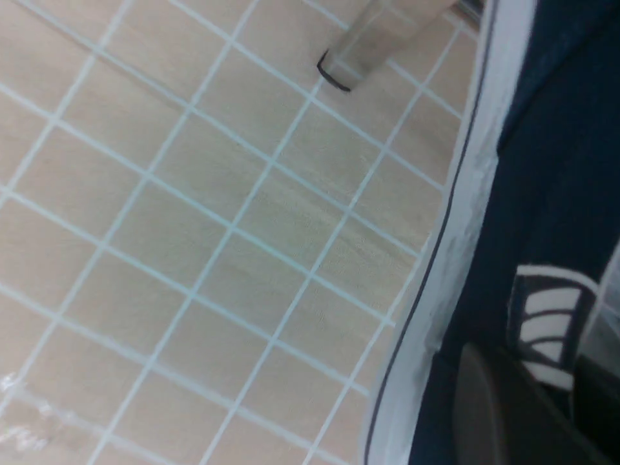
Report the depth value at the light coffee tablecloth @ (159, 226).
Estimated at 11.0 inches.

Depth-wise, the spot at pixel (405, 238) or the spot at pixel (101, 275): which comes first?
the spot at pixel (101, 275)

Between the spot at pixel (482, 392) and the spot at pixel (342, 382), what's closest to the camera?
That's the spot at pixel (482, 392).

So how far away from us is the spot at pixel (353, 80) in this picture?
Somewhere near 11.3 inches.

